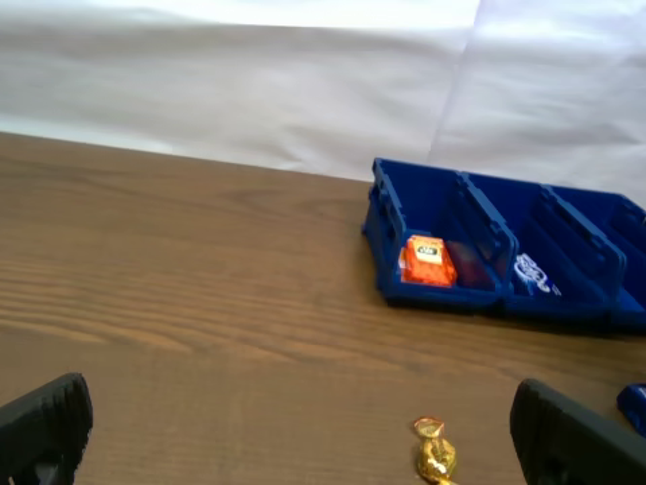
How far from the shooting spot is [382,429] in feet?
0.966

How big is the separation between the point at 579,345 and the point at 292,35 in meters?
0.461

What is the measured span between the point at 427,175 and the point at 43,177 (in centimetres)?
44.3

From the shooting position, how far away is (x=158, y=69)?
0.540 m

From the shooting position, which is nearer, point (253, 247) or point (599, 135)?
point (253, 247)

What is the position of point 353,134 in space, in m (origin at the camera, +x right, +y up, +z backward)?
(0.041, 0.151, -0.610)

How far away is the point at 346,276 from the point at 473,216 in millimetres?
147

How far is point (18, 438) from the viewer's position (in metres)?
0.074

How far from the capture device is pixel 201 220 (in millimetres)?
468

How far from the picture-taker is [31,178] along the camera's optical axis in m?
0.472

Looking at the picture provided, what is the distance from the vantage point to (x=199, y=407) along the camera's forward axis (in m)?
0.278

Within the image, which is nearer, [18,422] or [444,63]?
[18,422]

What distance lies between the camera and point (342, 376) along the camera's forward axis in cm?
32.6

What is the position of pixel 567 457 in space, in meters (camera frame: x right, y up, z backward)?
(0.041, -0.036, -0.075)

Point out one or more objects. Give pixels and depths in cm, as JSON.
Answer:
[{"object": "blue pack", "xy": [533, 271], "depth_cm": 44.0}, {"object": "tray", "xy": [571, 299], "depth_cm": 44.6}]

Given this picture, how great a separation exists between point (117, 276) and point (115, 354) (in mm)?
89

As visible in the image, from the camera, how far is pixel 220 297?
373mm

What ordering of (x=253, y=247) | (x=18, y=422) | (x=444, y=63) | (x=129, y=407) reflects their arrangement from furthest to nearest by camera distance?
(x=444, y=63)
(x=253, y=247)
(x=129, y=407)
(x=18, y=422)
